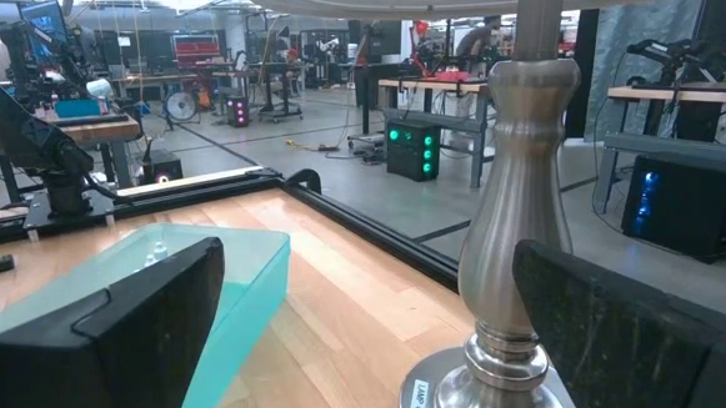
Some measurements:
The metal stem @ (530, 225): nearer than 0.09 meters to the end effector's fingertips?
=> Nope.
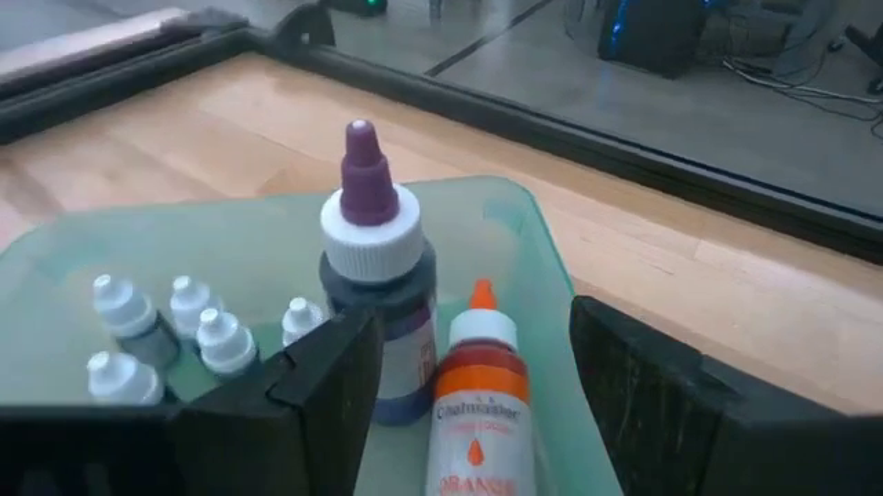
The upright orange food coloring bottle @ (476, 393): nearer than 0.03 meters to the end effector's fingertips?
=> Nope.
